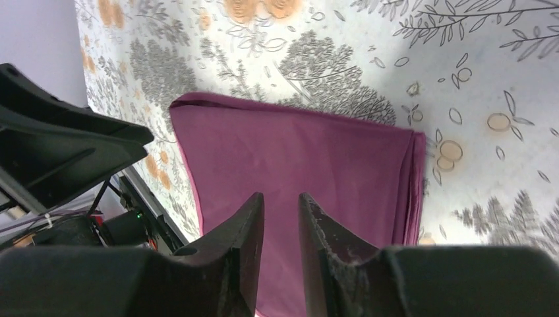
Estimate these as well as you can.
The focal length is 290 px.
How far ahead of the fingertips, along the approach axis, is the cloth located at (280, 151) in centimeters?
6.7 cm.
